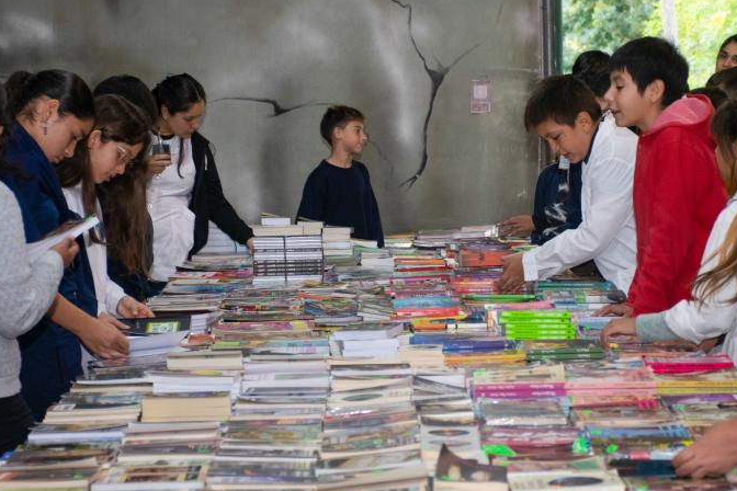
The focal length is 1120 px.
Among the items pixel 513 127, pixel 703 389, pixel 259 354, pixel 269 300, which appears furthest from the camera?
pixel 513 127

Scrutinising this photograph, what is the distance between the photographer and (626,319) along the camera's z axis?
304 centimetres

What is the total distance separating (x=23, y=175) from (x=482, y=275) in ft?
6.64

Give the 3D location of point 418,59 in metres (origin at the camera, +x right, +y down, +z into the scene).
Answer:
(0.35, -1.30, 7.83)

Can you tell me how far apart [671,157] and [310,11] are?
495 centimetres

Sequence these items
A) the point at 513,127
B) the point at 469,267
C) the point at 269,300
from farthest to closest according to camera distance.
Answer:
the point at 513,127 → the point at 469,267 → the point at 269,300

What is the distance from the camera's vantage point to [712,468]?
1.92m

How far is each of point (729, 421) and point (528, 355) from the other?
998mm

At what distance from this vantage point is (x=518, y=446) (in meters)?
2.15

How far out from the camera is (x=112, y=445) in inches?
89.6

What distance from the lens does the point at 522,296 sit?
12.3 feet

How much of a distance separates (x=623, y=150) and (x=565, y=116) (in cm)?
37

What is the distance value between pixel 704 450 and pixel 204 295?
2.61 m

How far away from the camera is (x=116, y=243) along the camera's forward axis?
13.1 feet

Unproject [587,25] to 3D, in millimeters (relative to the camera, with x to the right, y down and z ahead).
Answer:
(3349, -3367, 17077)

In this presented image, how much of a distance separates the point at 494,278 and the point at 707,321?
1591 millimetres

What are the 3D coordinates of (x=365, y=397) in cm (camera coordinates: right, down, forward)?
(-1, 34, 254)

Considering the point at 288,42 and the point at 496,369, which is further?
the point at 288,42

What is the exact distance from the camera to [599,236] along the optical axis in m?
4.02

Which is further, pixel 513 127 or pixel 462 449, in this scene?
pixel 513 127

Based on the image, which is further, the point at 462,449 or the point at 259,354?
the point at 259,354

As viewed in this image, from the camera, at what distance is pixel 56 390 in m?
3.13

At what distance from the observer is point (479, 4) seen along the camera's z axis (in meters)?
7.75
